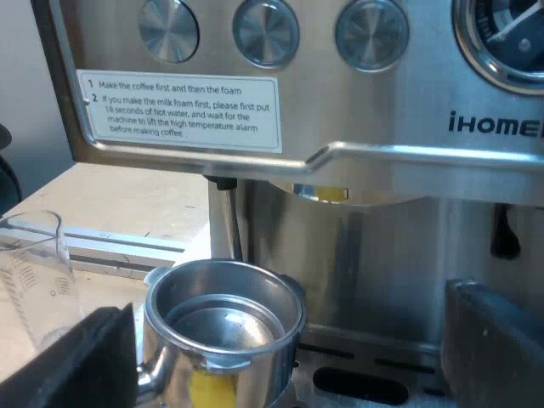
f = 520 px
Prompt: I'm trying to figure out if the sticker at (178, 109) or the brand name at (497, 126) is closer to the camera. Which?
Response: brand name

